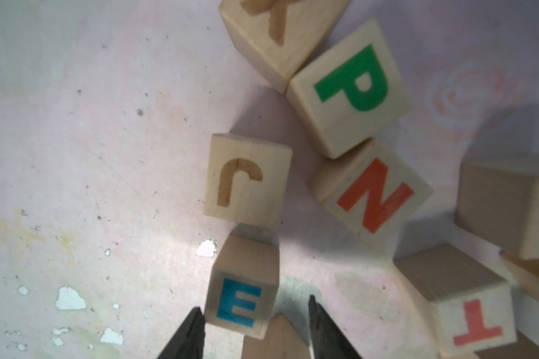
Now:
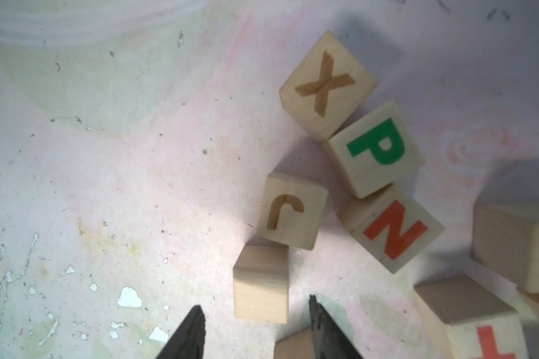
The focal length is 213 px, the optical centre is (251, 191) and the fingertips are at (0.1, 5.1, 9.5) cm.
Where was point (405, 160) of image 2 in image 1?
[389, 104]
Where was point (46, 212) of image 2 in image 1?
out of view
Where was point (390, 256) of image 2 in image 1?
[369, 229]
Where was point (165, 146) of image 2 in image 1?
[87, 106]
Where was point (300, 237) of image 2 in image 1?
[260, 213]
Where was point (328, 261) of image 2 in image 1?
[298, 239]
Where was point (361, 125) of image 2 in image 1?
[333, 56]
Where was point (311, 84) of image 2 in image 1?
out of view
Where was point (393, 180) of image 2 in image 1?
[373, 133]
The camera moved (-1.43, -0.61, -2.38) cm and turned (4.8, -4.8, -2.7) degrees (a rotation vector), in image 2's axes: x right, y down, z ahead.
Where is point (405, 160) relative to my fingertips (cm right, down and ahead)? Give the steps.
Same point in image 1: (389, 104)
Lens distortion: small
Corrected for the turn = (389, 104) rotated by (-4.8, 4.8, 2.7) degrees = (415, 127)
Disparity in y = 127 - 160 = -33 px
Pixels from centre = 127 - 191 = -64 px
Depth = (focal length * move down - pixels from centre * move ahead) / disparity = (213 * (-0.61) - (-64) * (-2.38)) / (-33) = (-129.93 - 152.32) / (-33) = -282.25 / (-33) = 8.6 cm
Right of the camera = (x - centre x) * depth / focal length = (405 - 251) * 8.6 / 213 = 6.2 cm
Down from the camera = (y - centre y) * depth / focal length = (160 - 191) * 8.6 / 213 = -1.3 cm
Offset = (right, down, depth) - fingertips = (6.2, -1.3, 8.6) - (0.1, 5.1, 9.5) = (6.1, -6.4, -0.9) cm
Between the fingers? no
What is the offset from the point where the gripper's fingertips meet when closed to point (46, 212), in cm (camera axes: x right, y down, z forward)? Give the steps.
Same point in image 1: out of view, so can't triangulate
Depth by eye ≈ 16.6 cm
Right of the camera ≈ -16.1 cm
Down from the camera ≈ 1.5 cm
Offset = (right, down, depth) - fingertips = (-16.1, 1.5, 16.6) - (0.1, 5.1, 9.5) = (-16.2, -3.6, 7.1) cm
Between the fingers? no
